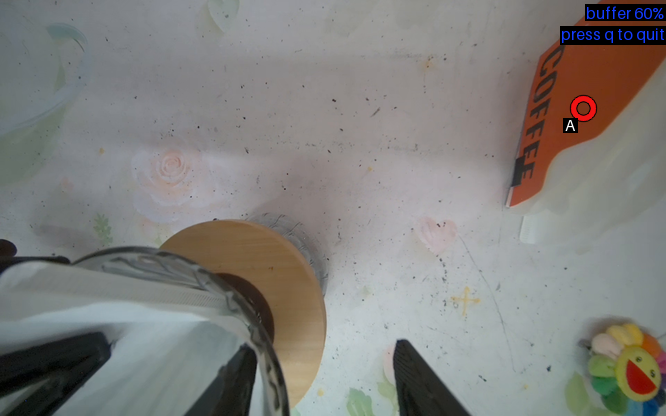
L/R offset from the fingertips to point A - 0.16 m to the right
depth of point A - 0.14 m
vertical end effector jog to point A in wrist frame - 0.08 m up
